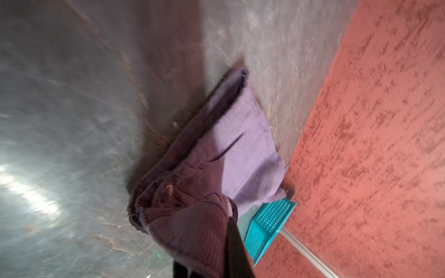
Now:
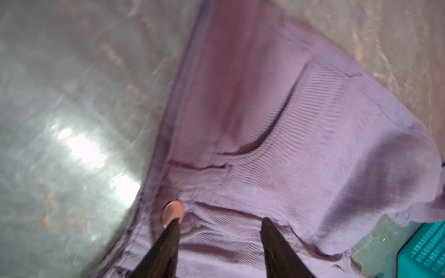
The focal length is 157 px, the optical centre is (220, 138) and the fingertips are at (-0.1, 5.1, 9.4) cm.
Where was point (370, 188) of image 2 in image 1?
[252, 190]
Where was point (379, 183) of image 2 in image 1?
[256, 187]
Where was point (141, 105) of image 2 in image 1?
[149, 135]
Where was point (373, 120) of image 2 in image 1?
[264, 153]
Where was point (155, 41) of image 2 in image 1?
[174, 96]
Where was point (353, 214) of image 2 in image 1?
[241, 203]
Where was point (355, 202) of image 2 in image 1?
[243, 197]
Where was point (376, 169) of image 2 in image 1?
[257, 179]
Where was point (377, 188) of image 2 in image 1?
[255, 190]
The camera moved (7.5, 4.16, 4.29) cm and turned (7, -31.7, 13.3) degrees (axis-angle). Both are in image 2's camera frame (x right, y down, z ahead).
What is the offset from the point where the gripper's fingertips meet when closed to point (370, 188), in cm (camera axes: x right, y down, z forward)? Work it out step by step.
In image 1: (252, 190)
Lens distortion: small, but non-square pixels can throw off triangulation
Depth by eye ~ 18.7 cm
Right of the camera ~ 18.0 cm
Down from the camera ~ 5.7 cm
From the fingertips = (right, down, depth) - fingertips = (18.0, 5.7, 18.7) - (-0.1, 5.1, 9.4) = (18.1, 0.6, 9.3) cm
Would closing now pinch that exact spot? no
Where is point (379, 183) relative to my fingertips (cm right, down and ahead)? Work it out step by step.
In image 1: (256, 187)
Lens distortion: small, but non-square pixels can throw off triangulation
Depth by eye ~ 18.5 cm
Right of the camera ~ 18.8 cm
Down from the camera ~ 5.0 cm
From the fingertips = (right, down, depth) - fingertips = (18.8, 5.0, 18.5) - (-0.1, 5.1, 9.4) = (18.9, -0.1, 9.1) cm
Would closing now pinch that exact spot? no
